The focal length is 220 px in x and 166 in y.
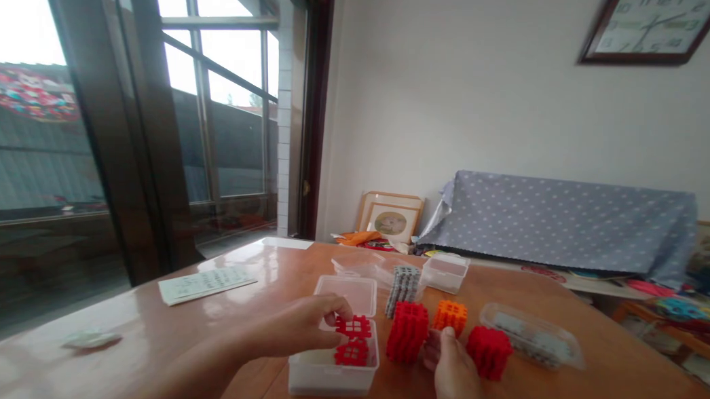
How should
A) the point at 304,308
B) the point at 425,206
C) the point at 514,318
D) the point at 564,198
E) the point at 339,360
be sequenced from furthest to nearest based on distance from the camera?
the point at 425,206 → the point at 564,198 → the point at 514,318 → the point at 339,360 → the point at 304,308

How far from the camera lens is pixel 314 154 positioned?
61.88 inches

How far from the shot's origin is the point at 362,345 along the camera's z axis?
334 millimetres

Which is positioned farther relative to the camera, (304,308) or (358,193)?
(358,193)

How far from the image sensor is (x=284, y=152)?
163.4 cm

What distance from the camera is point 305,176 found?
1589 mm

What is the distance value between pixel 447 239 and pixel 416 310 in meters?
1.22

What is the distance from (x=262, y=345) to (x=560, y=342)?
1.740 ft

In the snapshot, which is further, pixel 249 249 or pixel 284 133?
pixel 284 133

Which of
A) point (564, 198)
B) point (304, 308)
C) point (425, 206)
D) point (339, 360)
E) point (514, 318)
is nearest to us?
point (304, 308)

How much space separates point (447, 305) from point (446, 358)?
0.17 metres

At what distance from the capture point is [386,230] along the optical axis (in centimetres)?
167.9

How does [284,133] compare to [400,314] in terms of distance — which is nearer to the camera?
[400,314]

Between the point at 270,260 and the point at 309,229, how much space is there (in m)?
0.93

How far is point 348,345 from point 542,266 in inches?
66.77

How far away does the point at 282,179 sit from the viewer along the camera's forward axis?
1.74m

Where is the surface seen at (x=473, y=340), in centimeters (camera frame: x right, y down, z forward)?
(20.9, 32.9, 32.0)

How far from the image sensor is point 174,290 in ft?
1.76

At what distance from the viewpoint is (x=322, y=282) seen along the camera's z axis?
434 millimetres

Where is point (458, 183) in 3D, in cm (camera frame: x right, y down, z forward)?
(65.4, -13.2, 134.1)

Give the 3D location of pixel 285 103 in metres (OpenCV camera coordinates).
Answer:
(-0.433, -0.806, 1.589)

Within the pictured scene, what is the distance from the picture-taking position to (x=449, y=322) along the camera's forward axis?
1.208ft

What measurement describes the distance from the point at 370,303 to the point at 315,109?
1501 mm
